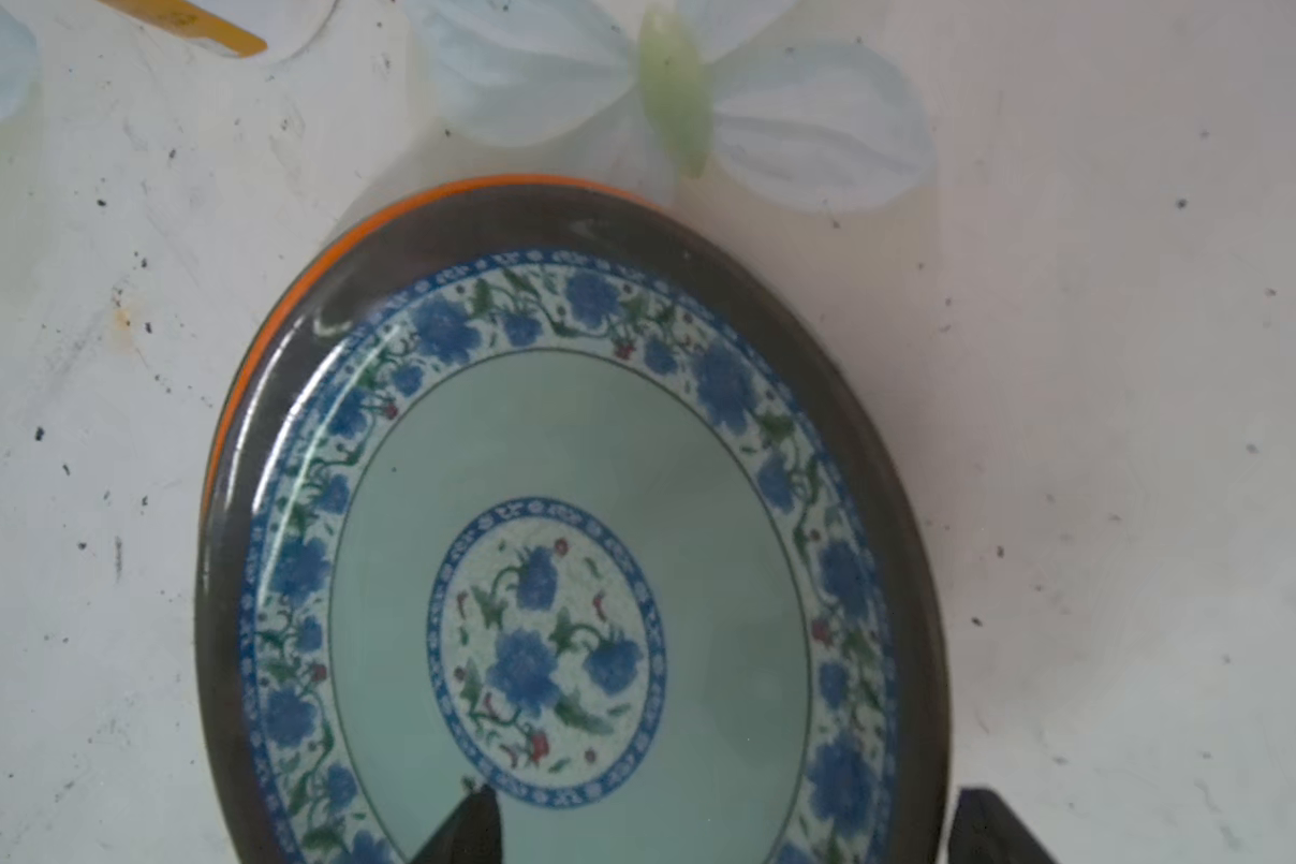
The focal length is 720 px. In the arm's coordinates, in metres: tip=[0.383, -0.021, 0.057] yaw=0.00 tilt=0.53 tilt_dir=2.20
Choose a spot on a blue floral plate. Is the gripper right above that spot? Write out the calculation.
Blue floral plate: pixel (567, 631)
Spot straight below the gripper: (780, 720)
Error right in the picture: about -0.043 m
Error up in the picture: about 0.010 m
Picture right, in the arm's axes = (cos(yaw), sin(yaw)) = (cos(0.00), sin(0.00)) = (1.000, 0.000)
Picture up, in the arm's axes = (-sin(yaw), cos(yaw)) = (0.000, 1.000)
Move = error right * picture right + error up * picture up = -0.043 * (1.000, 0.000) + 0.010 * (0.000, 1.000) = (-0.043, 0.010) m
Goal = tip + move = (0.383, -0.021) + (-0.043, 0.010) = (0.340, -0.011) m
Length of the move = sqrt((-0.043)^2 + 0.010^2) = 0.044 m
Lined up (within 0.02 m)? 0.044 >= 0.02, so no
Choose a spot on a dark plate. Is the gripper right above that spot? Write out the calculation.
Dark plate: pixel (922, 652)
Spot straight below the gripper: (780, 720)
Error right in the picture: about 0.024 m
Error up in the picture: about 0.016 m
Picture right, in the arm's axes = (cos(yaw), sin(yaw)) = (cos(0.00), sin(0.00)) = (1.000, 0.000)
Picture up, in the arm's axes = (-sin(yaw), cos(yaw)) = (0.000, 1.000)
Move = error right * picture right + error up * picture up = 0.024 * (1.000, 0.000) + 0.016 * (0.000, 1.000) = (0.024, 0.016) m
Goal = tip + move = (0.383, -0.021) + (0.024, 0.016) = (0.407, -0.005) m
Length of the move = sqrt(0.024^2 + 0.016^2) = 0.029 m
Lined up (within 0.02 m)? 0.029 >= 0.02, so no
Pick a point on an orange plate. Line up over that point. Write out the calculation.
Orange plate: pixel (250, 363)
Spot straight below the gripper: (780, 720)
Error right in the picture: about -0.109 m
Error up in the picture: about 0.059 m
Picture right, in the arm's axes = (cos(yaw), sin(yaw)) = (cos(0.00), sin(0.00)) = (1.000, 0.000)
Picture up, in the arm's axes = (-sin(yaw), cos(yaw)) = (0.000, 1.000)
Move = error right * picture right + error up * picture up = -0.109 * (1.000, 0.000) + 0.059 * (0.000, 1.000) = (-0.109, 0.059) m
Goal = tip + move = (0.383, -0.021) + (-0.109, 0.059) = (0.274, 0.038) m
Length of the move = sqrt((-0.109)^2 + 0.059^2) = 0.124 m
Lined up before the move (within 0.02 m)? 0.124 >= 0.02, so no
